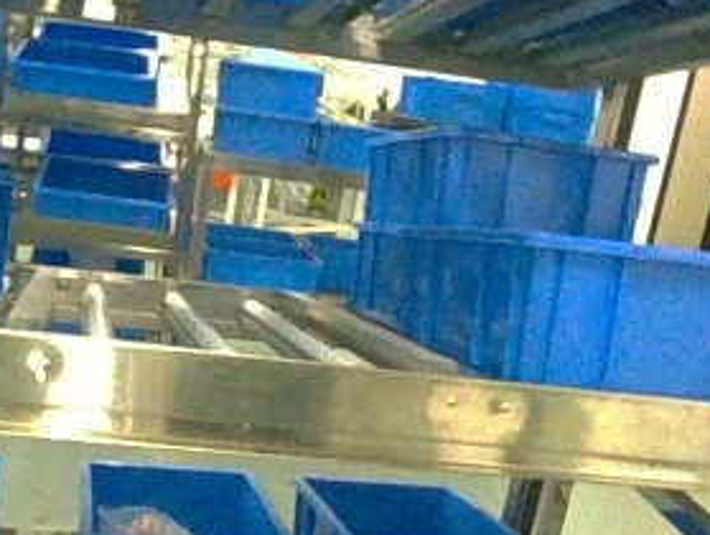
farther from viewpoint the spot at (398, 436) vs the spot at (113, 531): spot at (113, 531)
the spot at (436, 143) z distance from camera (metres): 1.65
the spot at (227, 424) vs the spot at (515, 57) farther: spot at (515, 57)
